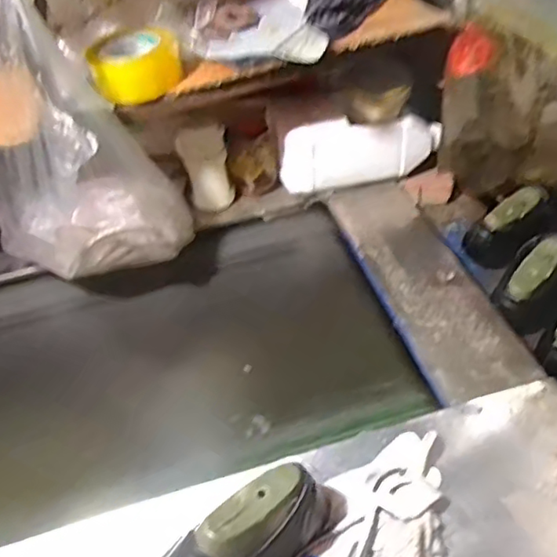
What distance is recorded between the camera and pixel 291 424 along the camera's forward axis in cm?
72.8

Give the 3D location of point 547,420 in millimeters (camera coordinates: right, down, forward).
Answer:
(304, 160, 647)

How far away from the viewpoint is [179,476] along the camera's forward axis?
70.7 cm

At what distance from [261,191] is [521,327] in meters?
0.52

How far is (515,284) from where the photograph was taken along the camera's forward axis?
0.81 m

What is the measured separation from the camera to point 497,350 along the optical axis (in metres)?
0.74

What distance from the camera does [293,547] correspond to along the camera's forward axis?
54.7 centimetres

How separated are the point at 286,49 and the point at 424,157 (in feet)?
1.18

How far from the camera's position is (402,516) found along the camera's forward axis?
1.930 feet

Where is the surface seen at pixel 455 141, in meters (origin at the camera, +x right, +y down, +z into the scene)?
(0.314, -0.242, 1.026)

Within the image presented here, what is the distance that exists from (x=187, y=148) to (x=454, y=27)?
1.486 ft

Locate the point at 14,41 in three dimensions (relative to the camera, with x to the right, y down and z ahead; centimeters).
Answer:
(-30.1, -27.1, 69.0)

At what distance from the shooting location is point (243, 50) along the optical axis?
85.0cm

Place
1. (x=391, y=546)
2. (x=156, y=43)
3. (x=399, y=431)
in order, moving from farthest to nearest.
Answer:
(x=156, y=43)
(x=399, y=431)
(x=391, y=546)

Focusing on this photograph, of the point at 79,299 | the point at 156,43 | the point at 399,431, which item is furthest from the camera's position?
the point at 79,299

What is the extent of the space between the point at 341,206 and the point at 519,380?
0.46m

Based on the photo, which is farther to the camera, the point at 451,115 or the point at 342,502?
the point at 451,115

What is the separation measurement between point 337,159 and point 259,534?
653 mm

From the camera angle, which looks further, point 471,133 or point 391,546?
point 471,133

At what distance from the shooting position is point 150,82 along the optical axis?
84.6 cm

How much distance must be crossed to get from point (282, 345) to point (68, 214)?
0.33 metres

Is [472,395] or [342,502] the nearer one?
[342,502]

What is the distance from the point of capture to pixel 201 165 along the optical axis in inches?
39.43
